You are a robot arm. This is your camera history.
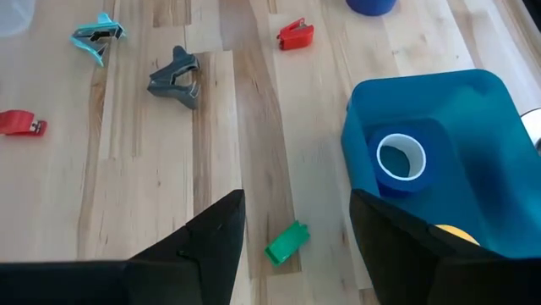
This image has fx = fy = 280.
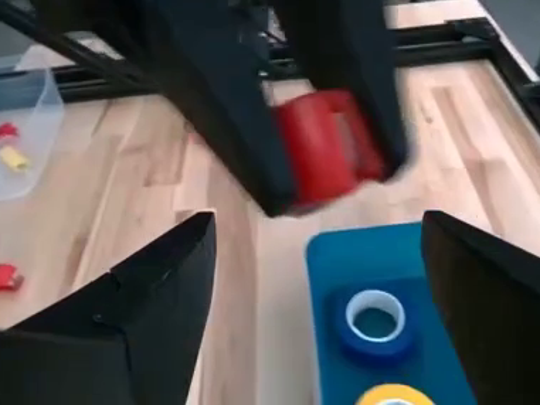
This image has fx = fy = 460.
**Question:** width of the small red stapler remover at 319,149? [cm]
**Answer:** 1.4 centimetres, roughly.

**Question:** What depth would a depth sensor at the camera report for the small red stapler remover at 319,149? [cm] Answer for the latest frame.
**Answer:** Its depth is about 7.3 centimetres.

